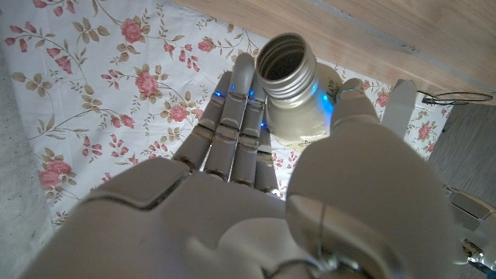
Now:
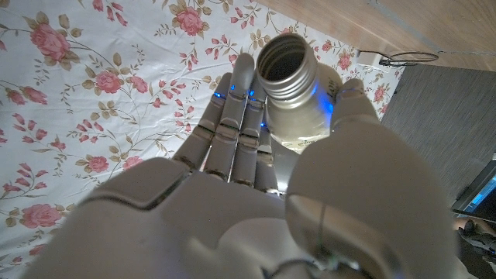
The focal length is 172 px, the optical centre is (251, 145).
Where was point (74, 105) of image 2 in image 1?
[150, 130]
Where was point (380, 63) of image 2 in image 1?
[424, 101]
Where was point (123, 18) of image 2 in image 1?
[197, 66]
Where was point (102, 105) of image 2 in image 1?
[170, 131]
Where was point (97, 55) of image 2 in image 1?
[174, 92]
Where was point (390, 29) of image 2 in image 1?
[433, 72]
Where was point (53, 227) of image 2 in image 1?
hidden
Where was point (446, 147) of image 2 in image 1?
out of view
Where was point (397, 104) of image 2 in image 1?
[446, 142]
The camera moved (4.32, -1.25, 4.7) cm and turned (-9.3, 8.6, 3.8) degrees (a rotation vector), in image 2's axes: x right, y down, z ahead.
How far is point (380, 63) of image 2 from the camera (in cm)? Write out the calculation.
In image 1: (424, 101)
Lens distortion: small, but non-square pixels can throw off triangulation
Depth ≈ 68.8 cm
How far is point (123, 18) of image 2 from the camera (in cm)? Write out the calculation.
In image 1: (197, 66)
Lens distortion: small, but non-square pixels can throw off triangulation
Depth ≈ 38.5 cm
